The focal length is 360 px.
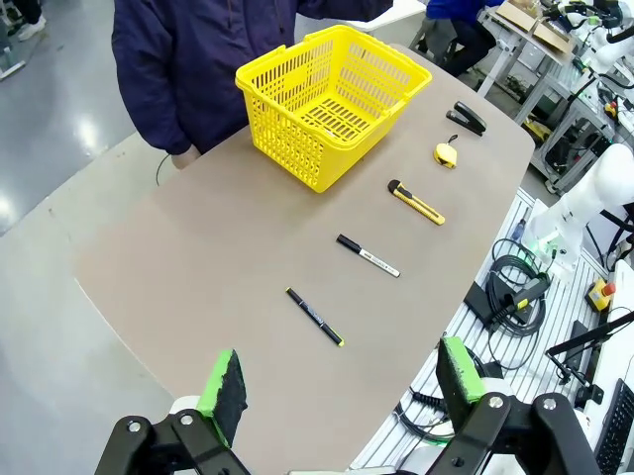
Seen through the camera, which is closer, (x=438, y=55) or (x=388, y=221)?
(x=388, y=221)

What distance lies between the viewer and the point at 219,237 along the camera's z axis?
0.64m

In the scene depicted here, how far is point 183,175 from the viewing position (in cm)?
68.2

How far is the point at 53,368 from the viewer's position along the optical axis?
1.18 meters

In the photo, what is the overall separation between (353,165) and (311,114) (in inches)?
6.85

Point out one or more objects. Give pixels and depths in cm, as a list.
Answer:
- round yellow tape measure [446,152]: 82.7 cm
- white marker [368,255]: 66.9 cm
- black stapler [467,117]: 90.2 cm
- yellow-and-black utility knife [415,202]: 74.5 cm
- yellow basket [332,101]: 85.8 cm

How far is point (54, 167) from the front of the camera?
5.341 feet

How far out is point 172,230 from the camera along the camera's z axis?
2.052 ft

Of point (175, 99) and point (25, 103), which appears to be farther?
point (25, 103)

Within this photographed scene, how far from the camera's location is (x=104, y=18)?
7.837 ft

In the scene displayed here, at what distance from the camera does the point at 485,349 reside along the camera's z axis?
0.78m

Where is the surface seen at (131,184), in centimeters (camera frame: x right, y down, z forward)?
(-95.3, -28.9, 167.3)

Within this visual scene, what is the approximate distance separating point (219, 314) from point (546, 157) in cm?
254.4

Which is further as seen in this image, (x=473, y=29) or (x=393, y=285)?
(x=473, y=29)

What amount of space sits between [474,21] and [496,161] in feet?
6.31

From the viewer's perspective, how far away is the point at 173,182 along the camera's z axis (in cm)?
67.2

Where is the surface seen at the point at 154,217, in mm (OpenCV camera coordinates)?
(-305, -44, 630)

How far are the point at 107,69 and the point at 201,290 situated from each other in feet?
7.72
